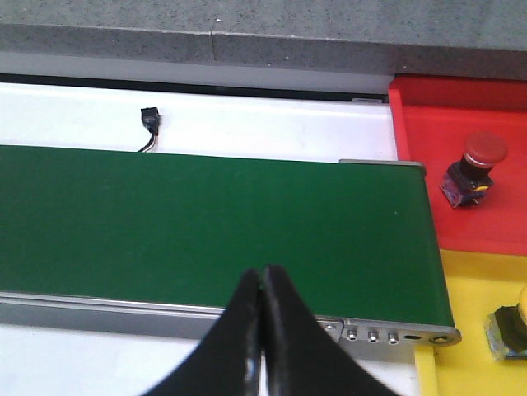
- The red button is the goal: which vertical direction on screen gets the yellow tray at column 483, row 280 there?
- Up
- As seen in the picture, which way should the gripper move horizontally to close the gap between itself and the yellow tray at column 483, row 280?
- Right
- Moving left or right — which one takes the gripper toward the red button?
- Right
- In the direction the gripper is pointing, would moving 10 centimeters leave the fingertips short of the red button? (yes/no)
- Yes
